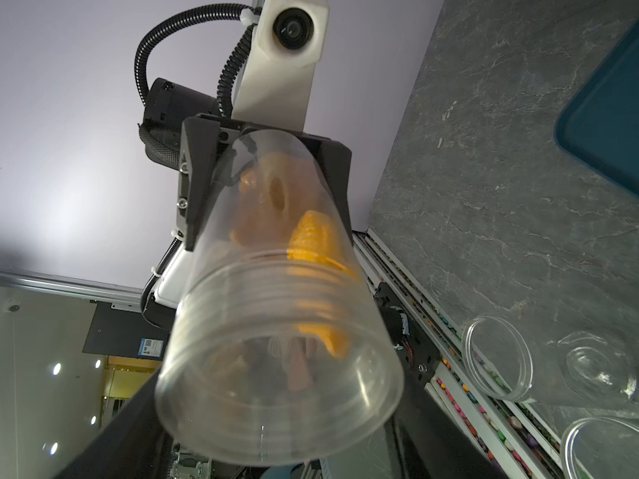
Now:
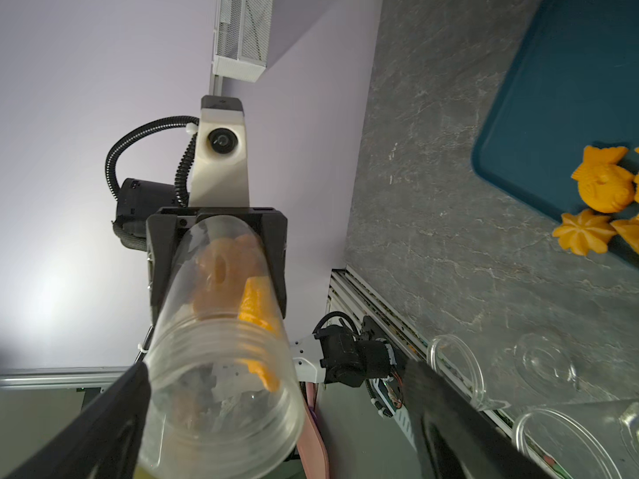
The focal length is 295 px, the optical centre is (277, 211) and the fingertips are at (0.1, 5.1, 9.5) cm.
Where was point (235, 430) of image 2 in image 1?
[292, 392]
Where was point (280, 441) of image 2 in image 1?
[360, 417]
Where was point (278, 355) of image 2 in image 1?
[362, 306]
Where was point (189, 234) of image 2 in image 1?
[232, 149]
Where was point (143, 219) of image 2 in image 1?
[176, 125]
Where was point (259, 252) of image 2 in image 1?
[321, 182]
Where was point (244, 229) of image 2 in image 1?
[303, 152]
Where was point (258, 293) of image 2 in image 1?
[325, 231]
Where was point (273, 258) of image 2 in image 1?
[336, 194]
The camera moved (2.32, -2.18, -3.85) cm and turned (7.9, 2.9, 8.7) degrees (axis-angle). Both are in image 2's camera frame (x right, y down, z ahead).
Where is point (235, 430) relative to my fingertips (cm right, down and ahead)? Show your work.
Same point in image 1: (292, 392)
Lens distortion: small
Without the rotation = (292, 392) rotated by (-7.9, -2.9, -8.7) degrees = (311, 449)
Shift in x = 311 − 235 = 76 px
Pixels from centre = 311 − 277 = 34 px
Depth = (focal length × move right − pixels from centre × move ahead) / shift = (295 × 2.32 − 34 × (-3.85)) / 76 = (684.4 − (-130.9)) / 76 = 815.3 / 76 = 10.7 cm
Right of the camera ≈ -1.6 cm
Down from the camera ≈ 7.4 cm
Offset = (right, down, depth) − fingertips = (-1.6, 7.4, 10.7) − (0.1, 5.1, 9.5) = (-1.7, 2.3, 1.2) cm
Would the fingertips close on that exact spot? no
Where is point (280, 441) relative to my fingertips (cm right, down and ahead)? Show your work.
Same point in image 1: (360, 417)
Lens distortion: small
Without the rotation = (360, 417) rotated by (-7.9, -2.9, -8.7) degrees = (389, 464)
Shift in x = 389 − 280 = 109 px
Pixels from centre = 389 − 277 = 112 px
Depth = (focal length × move right − pixels from centre × move ahead) / shift = (295 × 2.32 − 112 × (-3.85)) / 109 = (684.4 − (-431.2)) / 109 = 1115.6 / 109 = 10.2 cm
Right of the camera ≈ 0.1 cm
Down from the camera ≈ 7.4 cm
Offset = (right, down, depth) − fingertips = (0.1, 7.4, 10.2) − (0.1, 5.1, 9.5) = (0.0, 2.3, 0.7) cm
Would the fingertips close on that exact spot? no
